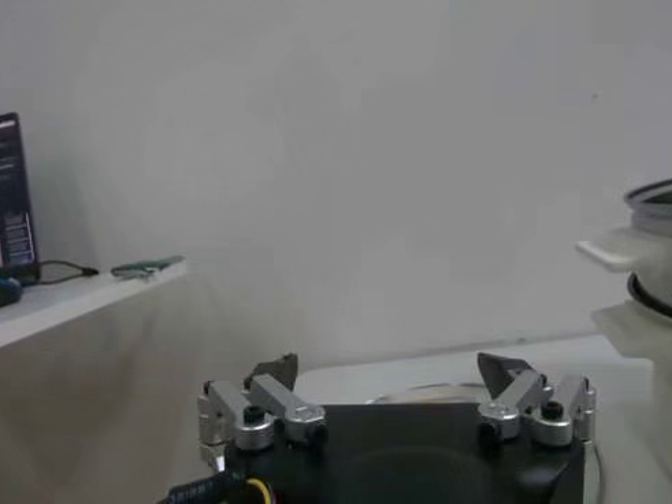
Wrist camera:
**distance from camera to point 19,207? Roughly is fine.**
Estimated at 28in.

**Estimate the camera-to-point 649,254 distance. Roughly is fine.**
Approximately 10in.

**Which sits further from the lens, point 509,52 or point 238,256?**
Point 238,256 is more distant.

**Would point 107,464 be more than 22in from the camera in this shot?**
yes

